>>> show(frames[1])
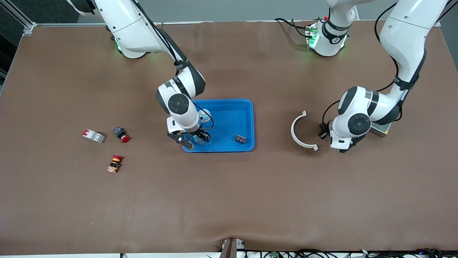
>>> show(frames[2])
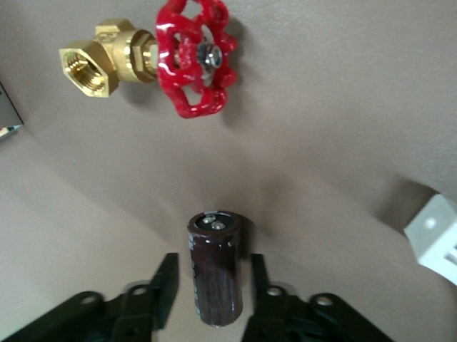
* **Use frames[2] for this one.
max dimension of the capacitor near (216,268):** 6.6 cm
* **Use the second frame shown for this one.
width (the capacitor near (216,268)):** 2.6 cm
